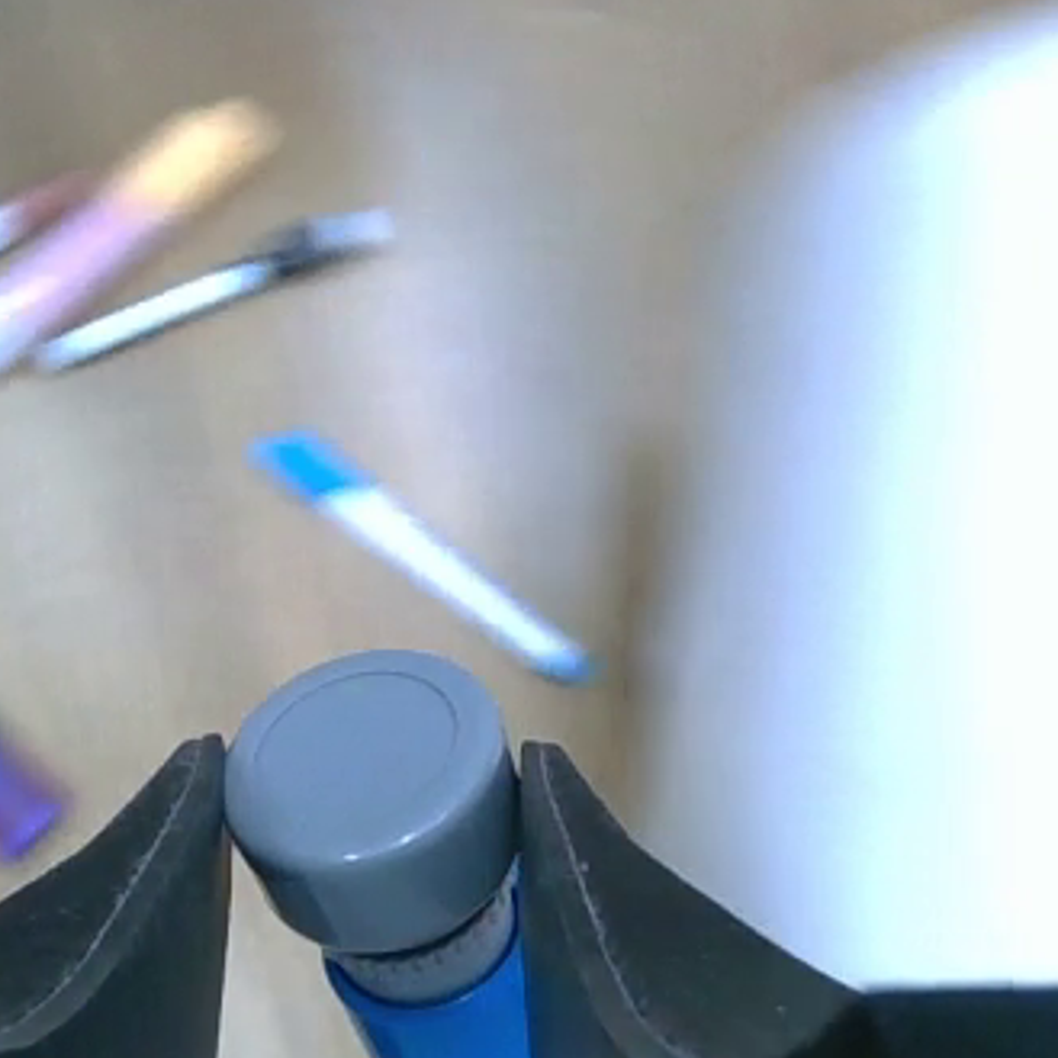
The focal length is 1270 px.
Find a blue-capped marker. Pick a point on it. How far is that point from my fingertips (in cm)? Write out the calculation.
Where the fingertips would meet: at (378, 772), depth ~ 14.9 cm
Blue-capped marker: at (303, 461), depth ~ 41.0 cm
Ahead = object depth - fingertip depth = 41.0 - 14.9 = 26.1 cm
Right of the fingertips ~ -3.5 cm
Down from the fingertips ~ -6.6 cm
Straight-line distance = sqrt(ahead**2 + right**2 + down**2) = sqrt(26.1**2 + (-3.5)**2 + (-6.6)**2) = 27.1 cm
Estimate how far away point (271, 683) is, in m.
0.41
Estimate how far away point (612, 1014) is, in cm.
7.2
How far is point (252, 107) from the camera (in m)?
0.42
